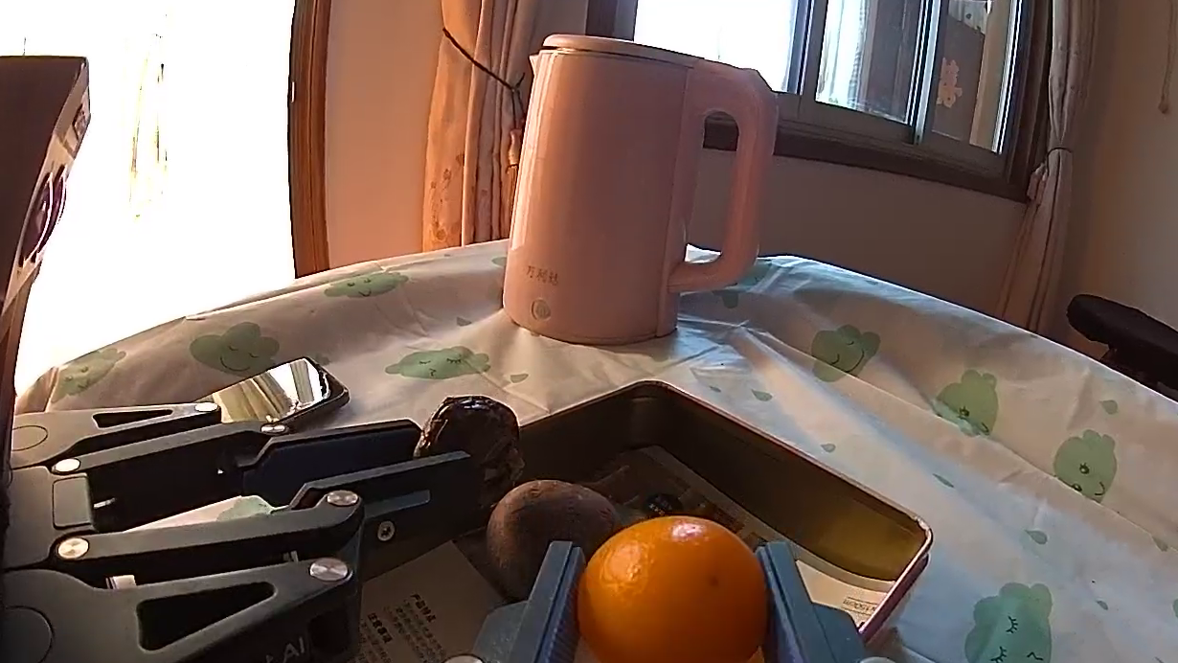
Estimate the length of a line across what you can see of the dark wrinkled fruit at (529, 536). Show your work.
Real span ~ 4.3 cm
Opposite edges: (491, 561), (598, 493)
Span in pixels = sqrt((598 - 491)**2 + (561 - 493)**2) = 127 px
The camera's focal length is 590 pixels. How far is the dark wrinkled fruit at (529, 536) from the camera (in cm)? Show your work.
Depth = focal length * real span / span in pixels = 590 * 4.3 / 127 = 20.0 cm
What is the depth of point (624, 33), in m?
1.013
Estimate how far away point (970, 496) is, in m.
0.286
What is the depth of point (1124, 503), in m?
0.283
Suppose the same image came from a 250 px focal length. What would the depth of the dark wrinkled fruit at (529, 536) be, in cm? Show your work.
Depth = focal length * real span / span in pixels = 250 * 4.3 / 127 = 8.5 cm
